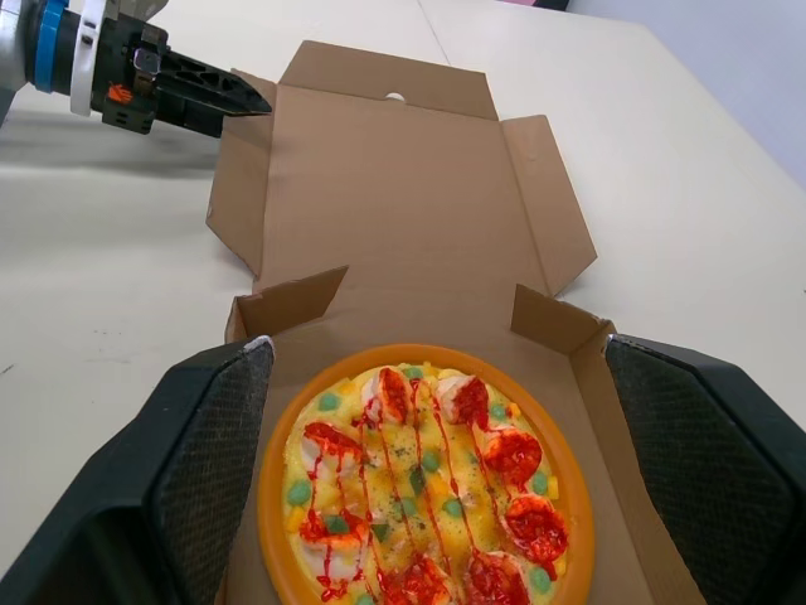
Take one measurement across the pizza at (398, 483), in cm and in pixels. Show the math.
Real size ≈ 13.8 cm
Edges: (282, 483), (558, 483)
Size in the image = 558 - 282 = 276 px
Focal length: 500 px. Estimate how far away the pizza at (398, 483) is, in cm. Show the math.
Distance from the camera = focal length · real size / size in the image = 500 · 13.8 / 276 = 25.0 cm
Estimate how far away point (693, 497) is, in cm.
7.3
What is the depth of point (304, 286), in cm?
28.1
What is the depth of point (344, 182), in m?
0.383
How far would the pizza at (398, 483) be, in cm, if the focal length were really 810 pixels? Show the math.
Distance from the camera = focal length · real size / size in the image = 810 · 13.8 / 276 = 40.5 cm
